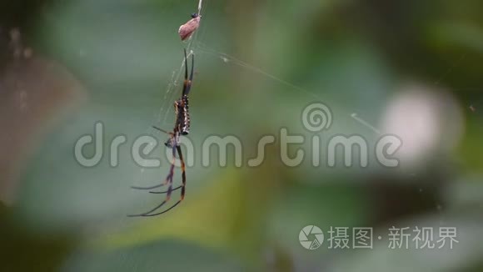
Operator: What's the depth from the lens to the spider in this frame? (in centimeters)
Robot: 57.2 centimeters.
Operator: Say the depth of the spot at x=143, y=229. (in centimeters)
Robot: 51.2 centimeters.
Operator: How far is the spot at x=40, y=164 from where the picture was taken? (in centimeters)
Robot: 57.4 centimeters.
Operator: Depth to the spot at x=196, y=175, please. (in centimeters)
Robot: 53.7 centimeters.
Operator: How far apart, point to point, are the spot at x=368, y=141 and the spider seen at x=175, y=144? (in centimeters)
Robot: 13.7 centimeters.
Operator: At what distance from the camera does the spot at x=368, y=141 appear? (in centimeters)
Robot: 57.5 centimeters.
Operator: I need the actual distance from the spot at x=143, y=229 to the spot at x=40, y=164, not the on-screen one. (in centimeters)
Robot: 11.0 centimeters.
